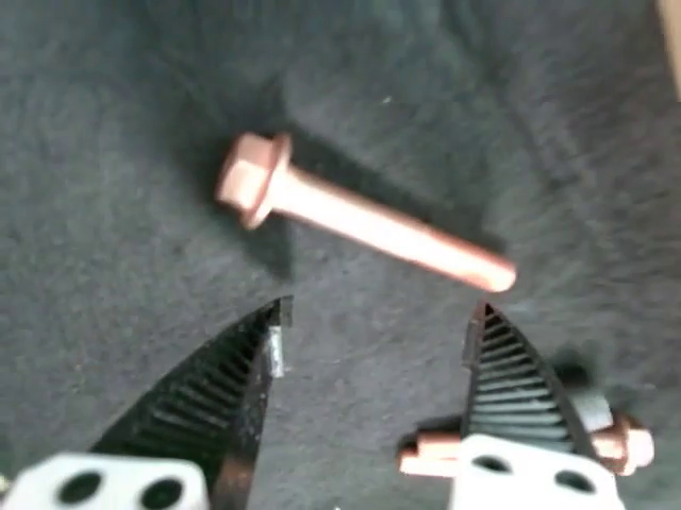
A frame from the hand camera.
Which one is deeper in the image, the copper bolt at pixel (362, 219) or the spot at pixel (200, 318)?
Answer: The spot at pixel (200, 318)
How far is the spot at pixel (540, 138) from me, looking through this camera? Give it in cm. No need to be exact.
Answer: 12 centimetres
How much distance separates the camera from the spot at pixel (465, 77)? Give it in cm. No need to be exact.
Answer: 11 centimetres
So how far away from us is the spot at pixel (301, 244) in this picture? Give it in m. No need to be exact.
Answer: 0.14 metres
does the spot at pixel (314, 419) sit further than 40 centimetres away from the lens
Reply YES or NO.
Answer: NO
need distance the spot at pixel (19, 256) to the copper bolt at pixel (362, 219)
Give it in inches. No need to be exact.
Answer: 4 inches
